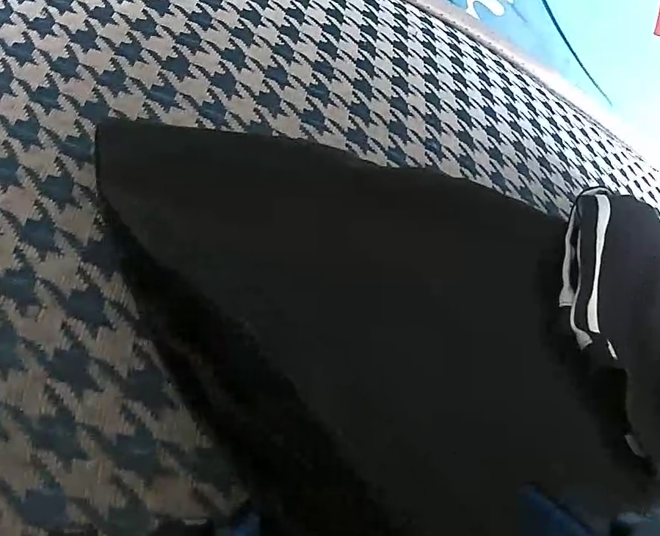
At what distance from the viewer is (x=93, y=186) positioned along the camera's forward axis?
0.195 m

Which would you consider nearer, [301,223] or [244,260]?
[244,260]

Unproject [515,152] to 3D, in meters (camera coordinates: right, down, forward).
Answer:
(0.124, -0.083, 0.355)

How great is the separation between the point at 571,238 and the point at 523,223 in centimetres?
3.0

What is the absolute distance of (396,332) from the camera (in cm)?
20.5

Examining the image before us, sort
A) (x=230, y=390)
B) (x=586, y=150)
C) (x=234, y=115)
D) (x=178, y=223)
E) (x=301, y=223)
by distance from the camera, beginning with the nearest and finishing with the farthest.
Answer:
1. (x=230, y=390)
2. (x=178, y=223)
3. (x=301, y=223)
4. (x=234, y=115)
5. (x=586, y=150)

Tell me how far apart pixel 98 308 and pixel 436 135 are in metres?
0.221

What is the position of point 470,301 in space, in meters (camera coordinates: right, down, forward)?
(0.063, 0.014, 0.240)

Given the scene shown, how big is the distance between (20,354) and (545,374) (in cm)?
21.9

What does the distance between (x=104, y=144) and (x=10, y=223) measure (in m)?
0.046

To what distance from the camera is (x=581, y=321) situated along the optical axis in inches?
10.02

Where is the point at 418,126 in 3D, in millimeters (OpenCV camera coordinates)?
(50, -84, 312)

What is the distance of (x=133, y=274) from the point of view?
180mm

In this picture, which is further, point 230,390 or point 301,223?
point 301,223

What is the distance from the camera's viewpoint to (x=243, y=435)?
6.27 inches

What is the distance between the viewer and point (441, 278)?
0.239 meters

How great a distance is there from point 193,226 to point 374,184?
0.297ft

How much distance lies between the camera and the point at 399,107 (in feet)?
1.025

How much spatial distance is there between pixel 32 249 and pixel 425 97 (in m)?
0.249

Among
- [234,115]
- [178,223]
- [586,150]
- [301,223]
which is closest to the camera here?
[178,223]

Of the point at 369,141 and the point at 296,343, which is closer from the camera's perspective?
the point at 296,343

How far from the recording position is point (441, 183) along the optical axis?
26.6 centimetres

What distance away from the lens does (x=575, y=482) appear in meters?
0.211
